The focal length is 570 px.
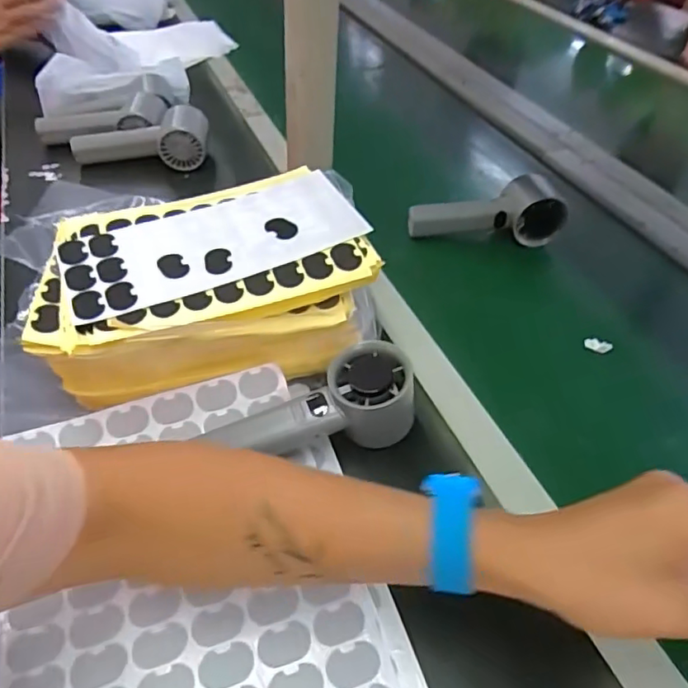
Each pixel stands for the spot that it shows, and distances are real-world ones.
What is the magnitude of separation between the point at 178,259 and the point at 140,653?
25.7cm

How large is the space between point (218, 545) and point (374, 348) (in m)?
0.175

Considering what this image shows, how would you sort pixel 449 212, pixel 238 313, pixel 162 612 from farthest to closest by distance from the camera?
pixel 449 212
pixel 238 313
pixel 162 612

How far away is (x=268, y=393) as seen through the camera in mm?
413

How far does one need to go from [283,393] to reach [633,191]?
528 mm

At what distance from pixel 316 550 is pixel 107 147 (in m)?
0.603

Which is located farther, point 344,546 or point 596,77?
point 596,77

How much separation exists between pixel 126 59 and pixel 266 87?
590 millimetres

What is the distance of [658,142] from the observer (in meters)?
1.107

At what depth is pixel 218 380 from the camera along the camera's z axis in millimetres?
414

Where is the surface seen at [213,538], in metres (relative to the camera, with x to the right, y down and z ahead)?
(-0.063, 0.093, 0.272)

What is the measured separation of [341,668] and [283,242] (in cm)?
28.5

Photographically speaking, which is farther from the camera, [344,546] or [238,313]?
[238,313]

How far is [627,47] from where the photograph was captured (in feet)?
3.951

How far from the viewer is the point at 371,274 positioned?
0.407 meters

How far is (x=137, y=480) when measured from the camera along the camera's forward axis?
0.273 meters

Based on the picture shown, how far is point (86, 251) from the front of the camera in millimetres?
425

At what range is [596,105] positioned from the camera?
1.465 m

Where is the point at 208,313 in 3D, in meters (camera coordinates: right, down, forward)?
(-0.092, -0.020, 0.383)

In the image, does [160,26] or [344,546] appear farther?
[160,26]

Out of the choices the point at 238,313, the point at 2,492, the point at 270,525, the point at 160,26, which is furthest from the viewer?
the point at 160,26

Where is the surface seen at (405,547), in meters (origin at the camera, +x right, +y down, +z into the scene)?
(0.029, 0.096, 0.267)

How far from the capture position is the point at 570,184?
70.9cm
